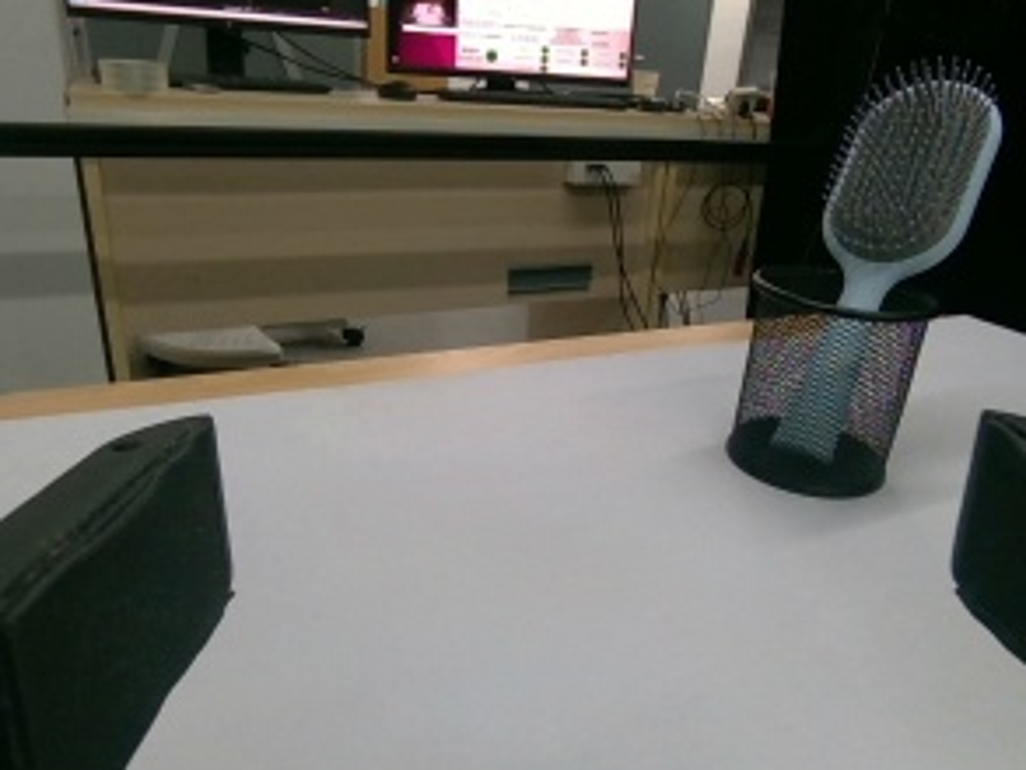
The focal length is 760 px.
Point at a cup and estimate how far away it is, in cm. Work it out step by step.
Location: (831, 362)
Edges: (796, 492), (841, 309)
Size in the image = √((841 - 796)² + (492 - 309)²) = 188 px
Actual size ≈ 9.5 cm
Distance = focal length × actual size / size in the image = 760 × 9.5 / 188 = 38.4 cm
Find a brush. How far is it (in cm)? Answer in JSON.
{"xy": [919, 155], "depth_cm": 38.4}
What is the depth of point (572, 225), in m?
1.67
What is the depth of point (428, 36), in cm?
171.0
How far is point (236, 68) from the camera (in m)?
1.71
